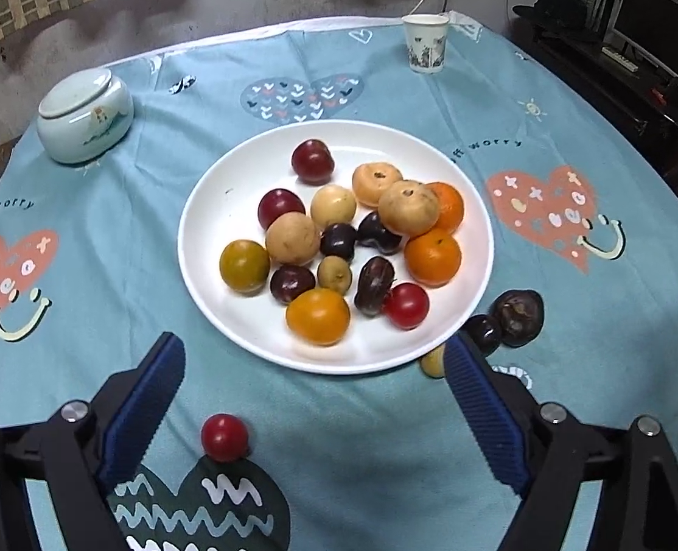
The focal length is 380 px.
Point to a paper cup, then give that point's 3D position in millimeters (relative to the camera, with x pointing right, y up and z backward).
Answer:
(425, 42), at (131, 328, -452)

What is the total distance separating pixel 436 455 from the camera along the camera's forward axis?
22.4 centimetres

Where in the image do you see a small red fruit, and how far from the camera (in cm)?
(224, 436), 20.7 cm

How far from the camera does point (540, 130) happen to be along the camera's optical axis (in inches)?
16.24

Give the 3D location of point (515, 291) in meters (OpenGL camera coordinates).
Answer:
(0.140, -0.016, -0.274)

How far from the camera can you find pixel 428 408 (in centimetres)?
24.3

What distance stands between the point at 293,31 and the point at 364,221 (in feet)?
1.502

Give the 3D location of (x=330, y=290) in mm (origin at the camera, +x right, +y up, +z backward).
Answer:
(-6, -10, -265)

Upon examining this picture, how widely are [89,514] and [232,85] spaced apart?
1.731ft

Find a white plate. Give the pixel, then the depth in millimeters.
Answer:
(227, 189), 328 millimeters

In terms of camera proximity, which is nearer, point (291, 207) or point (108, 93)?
point (291, 207)

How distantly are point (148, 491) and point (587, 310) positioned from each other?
375 mm

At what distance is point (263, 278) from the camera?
267 mm

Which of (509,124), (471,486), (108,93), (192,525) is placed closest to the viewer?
(192,525)

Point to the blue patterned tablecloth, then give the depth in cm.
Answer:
[373,487], 21.2 cm

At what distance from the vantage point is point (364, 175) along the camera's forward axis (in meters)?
0.315

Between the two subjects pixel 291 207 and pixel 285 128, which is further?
pixel 285 128

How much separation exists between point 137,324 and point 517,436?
0.274m

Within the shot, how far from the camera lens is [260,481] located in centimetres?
21.0

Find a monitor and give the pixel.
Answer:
(660, 30)

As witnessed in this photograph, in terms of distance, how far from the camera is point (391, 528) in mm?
196

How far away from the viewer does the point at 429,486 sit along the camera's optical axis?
0.212m

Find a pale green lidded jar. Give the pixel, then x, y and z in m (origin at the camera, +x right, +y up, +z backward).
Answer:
[84, 115], at (-0.291, 0.176, -0.327)
